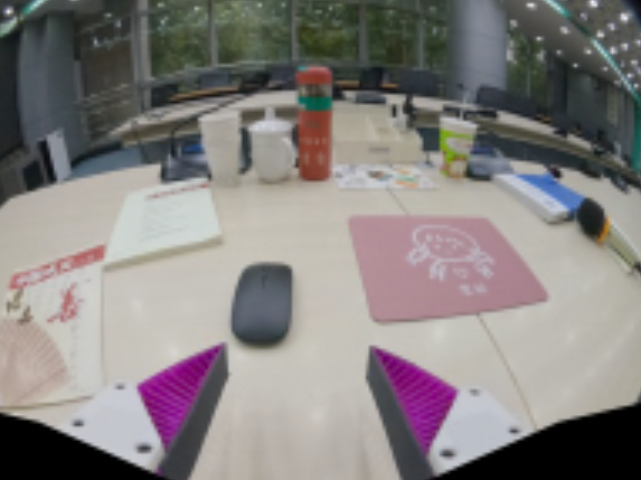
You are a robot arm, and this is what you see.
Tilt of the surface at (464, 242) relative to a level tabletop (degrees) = 1
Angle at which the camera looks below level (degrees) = 34
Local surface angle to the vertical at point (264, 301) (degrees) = 88
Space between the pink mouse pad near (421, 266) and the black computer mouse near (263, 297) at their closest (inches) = 3.2
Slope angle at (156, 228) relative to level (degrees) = 0
